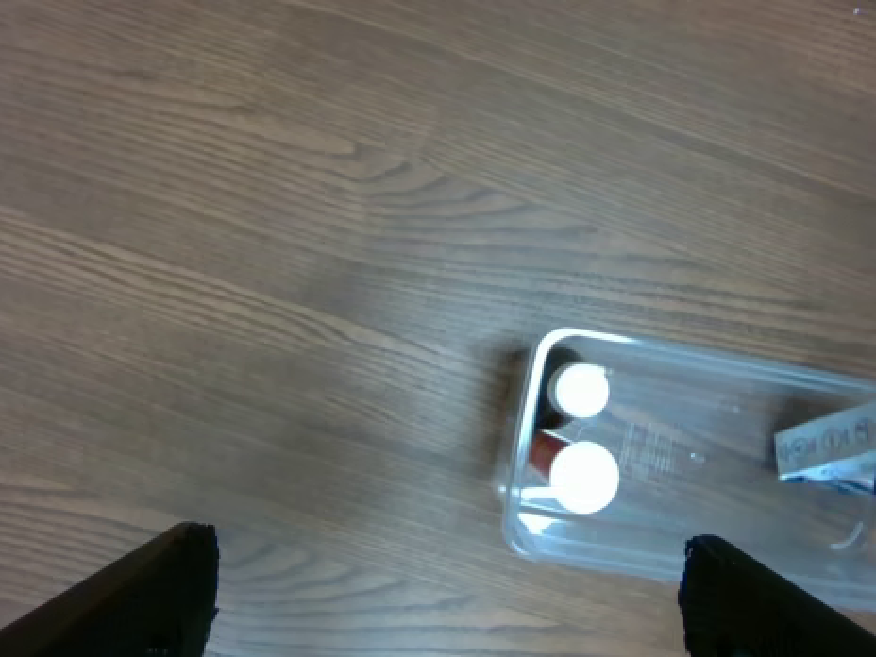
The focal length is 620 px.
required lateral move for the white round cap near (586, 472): right
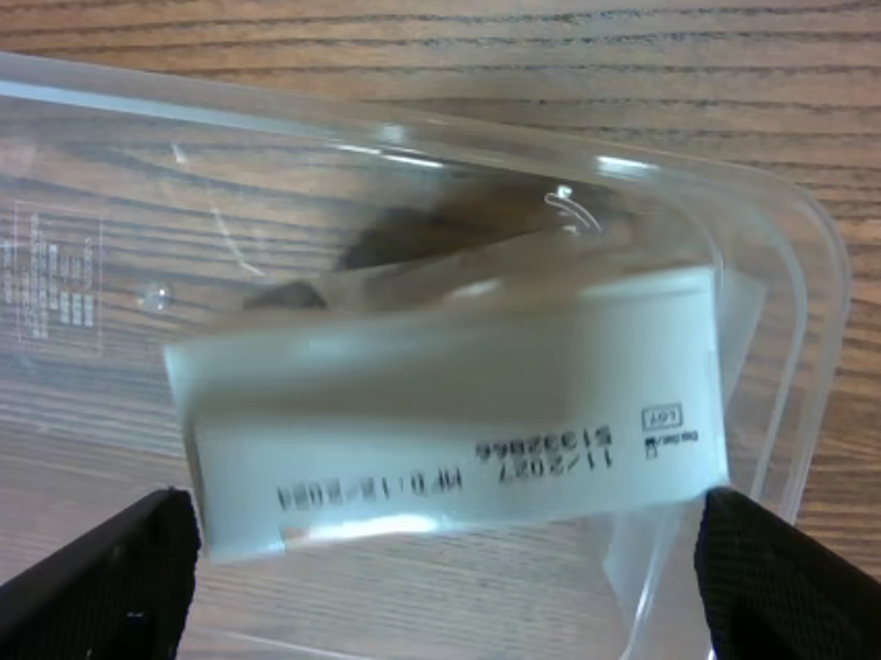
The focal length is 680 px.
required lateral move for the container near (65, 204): left
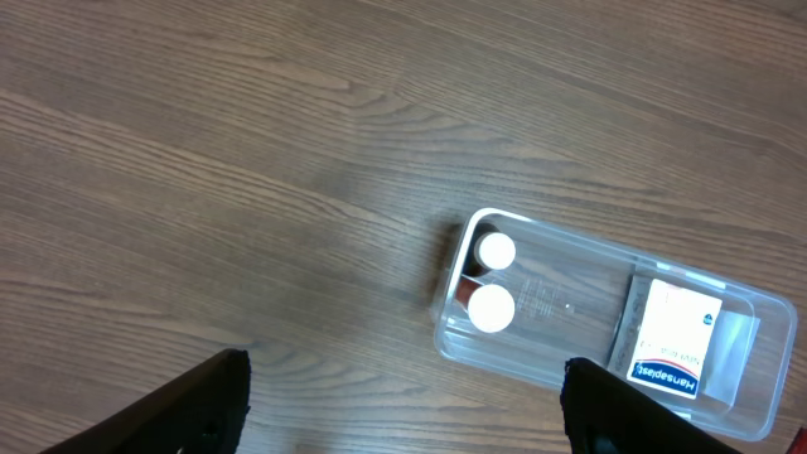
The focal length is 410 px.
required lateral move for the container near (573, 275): right
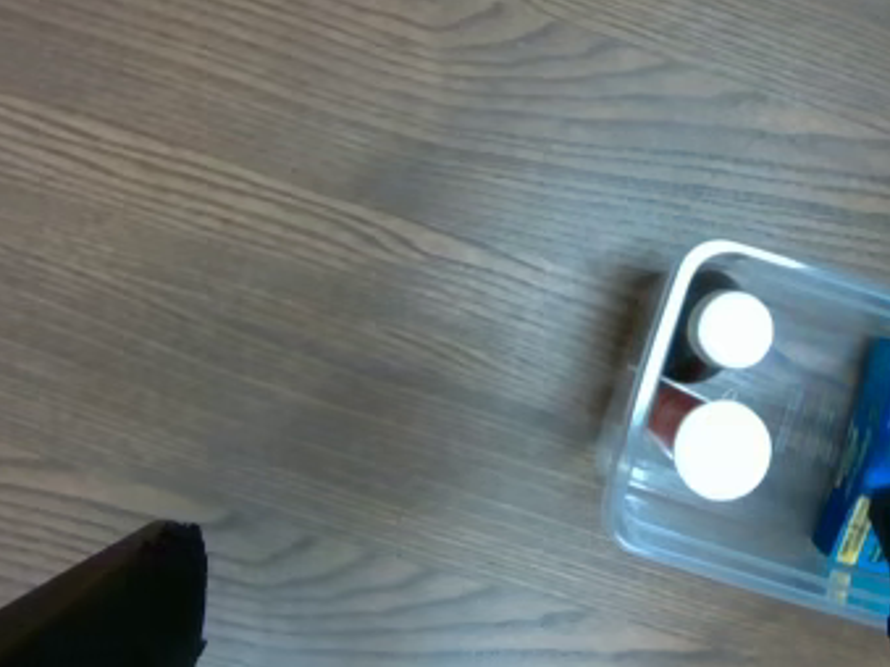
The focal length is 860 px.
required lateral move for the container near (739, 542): right
